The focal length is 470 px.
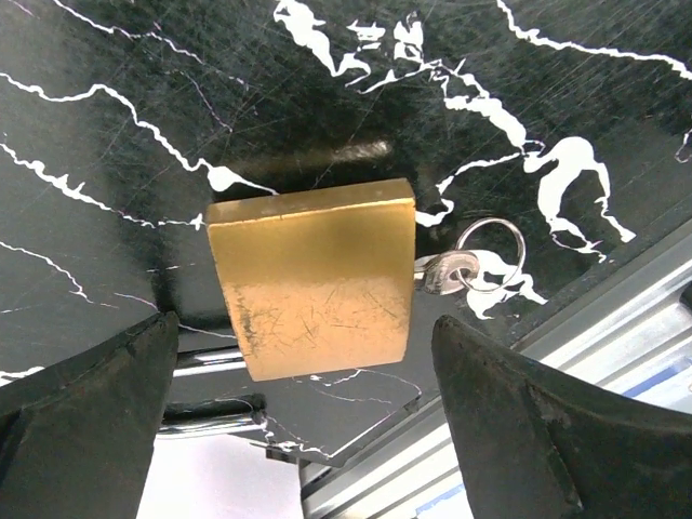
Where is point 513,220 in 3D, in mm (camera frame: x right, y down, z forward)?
(49, -12, 141)

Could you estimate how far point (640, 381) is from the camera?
0.224m

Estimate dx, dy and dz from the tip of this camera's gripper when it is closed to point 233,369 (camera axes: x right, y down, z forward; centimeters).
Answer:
(-2.7, 2.1, 1.8)

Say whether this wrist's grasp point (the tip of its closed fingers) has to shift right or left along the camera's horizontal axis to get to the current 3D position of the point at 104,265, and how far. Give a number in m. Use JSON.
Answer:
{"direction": "left", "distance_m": 0.054}

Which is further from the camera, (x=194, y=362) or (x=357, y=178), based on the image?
(x=194, y=362)

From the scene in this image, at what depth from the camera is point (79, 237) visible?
0.392 feet

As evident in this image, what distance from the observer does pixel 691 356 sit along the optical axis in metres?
0.216

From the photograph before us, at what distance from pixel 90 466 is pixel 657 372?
234 mm

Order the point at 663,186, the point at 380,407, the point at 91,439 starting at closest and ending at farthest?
the point at 91,439 < the point at 663,186 < the point at 380,407

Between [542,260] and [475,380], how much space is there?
0.060 meters

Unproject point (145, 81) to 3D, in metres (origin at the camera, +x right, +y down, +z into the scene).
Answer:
(-0.043, -0.038, 0.097)

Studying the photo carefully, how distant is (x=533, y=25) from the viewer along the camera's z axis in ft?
0.342

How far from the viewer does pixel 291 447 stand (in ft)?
0.692

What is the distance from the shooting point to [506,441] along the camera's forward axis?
96 mm

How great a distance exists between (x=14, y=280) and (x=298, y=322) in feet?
0.268

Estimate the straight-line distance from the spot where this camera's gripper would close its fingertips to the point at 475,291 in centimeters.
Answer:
5.8

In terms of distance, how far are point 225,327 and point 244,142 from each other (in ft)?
0.220

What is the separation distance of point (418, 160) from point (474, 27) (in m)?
0.032

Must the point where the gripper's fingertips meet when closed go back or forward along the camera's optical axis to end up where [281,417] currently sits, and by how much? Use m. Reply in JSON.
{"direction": "forward", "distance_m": 0.046}

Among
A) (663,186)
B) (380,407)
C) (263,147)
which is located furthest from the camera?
(380,407)

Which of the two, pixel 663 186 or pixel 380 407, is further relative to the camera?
pixel 380 407

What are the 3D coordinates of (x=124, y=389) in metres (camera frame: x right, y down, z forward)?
(-0.051, 0.030, 0.103)

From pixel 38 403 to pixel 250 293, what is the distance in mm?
57

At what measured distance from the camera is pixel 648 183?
140 millimetres

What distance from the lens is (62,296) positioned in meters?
0.132

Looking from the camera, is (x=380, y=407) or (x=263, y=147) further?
(x=380, y=407)

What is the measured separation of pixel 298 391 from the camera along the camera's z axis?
183 mm
